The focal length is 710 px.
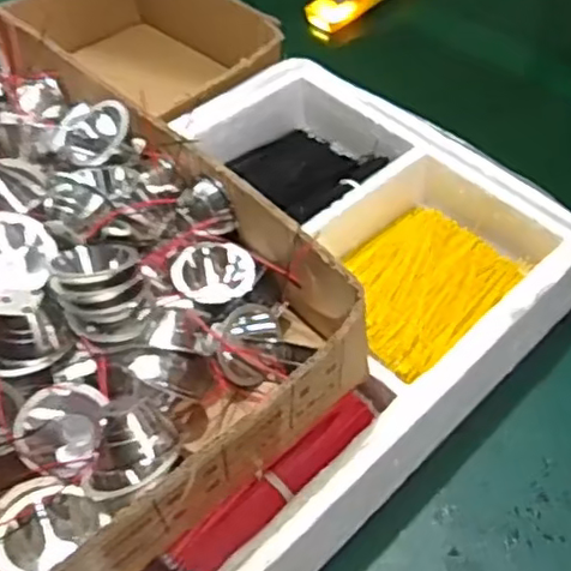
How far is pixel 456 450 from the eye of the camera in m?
0.453

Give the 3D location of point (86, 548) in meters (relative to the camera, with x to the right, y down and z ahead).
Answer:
(-0.075, 0.105, 0.303)

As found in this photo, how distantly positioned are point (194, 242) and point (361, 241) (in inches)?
6.38

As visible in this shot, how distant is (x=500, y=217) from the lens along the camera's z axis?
51.7 cm

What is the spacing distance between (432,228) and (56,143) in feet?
0.851

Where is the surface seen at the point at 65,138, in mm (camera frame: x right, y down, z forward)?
(-126, -88, 460)

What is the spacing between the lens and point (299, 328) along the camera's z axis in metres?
0.436

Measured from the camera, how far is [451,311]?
0.477 meters

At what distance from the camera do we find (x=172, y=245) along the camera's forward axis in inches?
17.26

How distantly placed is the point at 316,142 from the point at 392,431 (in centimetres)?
31.3

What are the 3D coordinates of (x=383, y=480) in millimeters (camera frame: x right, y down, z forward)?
(64, 123, 443)

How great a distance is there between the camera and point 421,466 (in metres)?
0.451

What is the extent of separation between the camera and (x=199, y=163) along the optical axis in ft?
1.462

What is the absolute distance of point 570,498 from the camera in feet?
1.411

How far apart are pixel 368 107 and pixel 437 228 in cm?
12.8

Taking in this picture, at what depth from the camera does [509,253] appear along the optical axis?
0.527 metres
